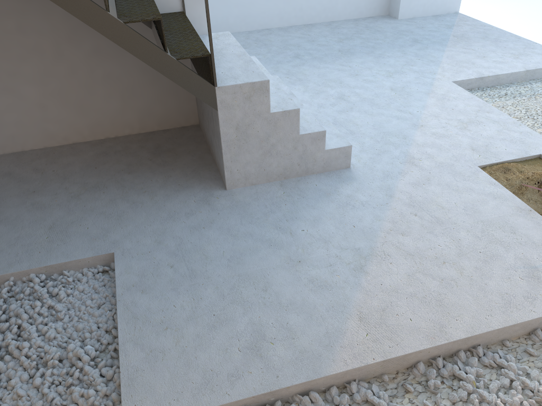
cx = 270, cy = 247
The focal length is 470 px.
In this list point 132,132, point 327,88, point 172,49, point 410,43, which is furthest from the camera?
point 410,43

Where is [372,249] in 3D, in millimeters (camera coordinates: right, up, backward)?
(591, -12, -2724)

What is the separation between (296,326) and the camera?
2287 mm

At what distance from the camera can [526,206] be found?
3.00 m

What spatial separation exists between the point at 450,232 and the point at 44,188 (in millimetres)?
2795

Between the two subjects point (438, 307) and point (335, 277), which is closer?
point (438, 307)

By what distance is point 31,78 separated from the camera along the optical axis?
3531 mm

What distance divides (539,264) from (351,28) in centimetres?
481

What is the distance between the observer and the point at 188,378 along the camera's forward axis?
2.08 metres

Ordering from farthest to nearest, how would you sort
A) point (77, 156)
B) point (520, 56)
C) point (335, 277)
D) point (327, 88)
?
point (520, 56)
point (327, 88)
point (77, 156)
point (335, 277)

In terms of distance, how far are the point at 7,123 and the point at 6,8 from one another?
0.85m

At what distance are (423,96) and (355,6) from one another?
2.92 metres

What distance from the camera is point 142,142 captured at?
3.88 metres

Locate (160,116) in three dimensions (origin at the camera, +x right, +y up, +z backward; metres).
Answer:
(-0.95, 1.12, -3.99)

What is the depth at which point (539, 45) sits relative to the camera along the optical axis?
5496mm

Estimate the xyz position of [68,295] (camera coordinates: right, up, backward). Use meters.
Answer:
(-1.14, -0.27, -2.63)

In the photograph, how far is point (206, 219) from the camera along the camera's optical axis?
118 inches

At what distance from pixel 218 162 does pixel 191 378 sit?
1755 millimetres

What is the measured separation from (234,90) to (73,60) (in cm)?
151

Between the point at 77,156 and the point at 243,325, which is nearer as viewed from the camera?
the point at 243,325

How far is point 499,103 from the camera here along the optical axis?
4.53 metres

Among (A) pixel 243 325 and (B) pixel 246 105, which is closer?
(A) pixel 243 325

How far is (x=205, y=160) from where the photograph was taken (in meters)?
3.61
